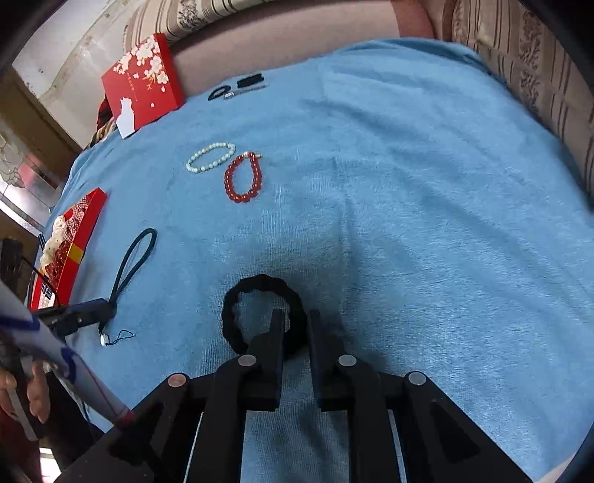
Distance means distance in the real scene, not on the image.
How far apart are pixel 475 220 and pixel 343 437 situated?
6.19 inches

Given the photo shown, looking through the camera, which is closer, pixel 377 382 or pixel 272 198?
pixel 377 382

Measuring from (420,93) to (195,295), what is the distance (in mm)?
324

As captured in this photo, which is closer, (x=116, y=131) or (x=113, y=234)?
(x=113, y=234)

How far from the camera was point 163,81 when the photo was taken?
34.6 centimetres

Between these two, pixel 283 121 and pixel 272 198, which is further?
pixel 283 121

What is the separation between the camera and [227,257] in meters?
0.167

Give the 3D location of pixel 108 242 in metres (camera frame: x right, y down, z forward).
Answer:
(-0.258, -0.018, 0.240)

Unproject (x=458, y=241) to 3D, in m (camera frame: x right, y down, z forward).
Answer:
(0.105, -0.009, 0.117)

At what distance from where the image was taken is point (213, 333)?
0.142 m

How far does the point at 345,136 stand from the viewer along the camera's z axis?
0.618 ft

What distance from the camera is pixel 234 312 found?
14.5 centimetres

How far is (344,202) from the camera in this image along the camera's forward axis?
0.517 feet

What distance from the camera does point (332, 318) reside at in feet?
0.405

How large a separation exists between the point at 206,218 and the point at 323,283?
0.411 feet

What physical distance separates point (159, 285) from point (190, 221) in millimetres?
68

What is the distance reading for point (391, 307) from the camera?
11.5 cm
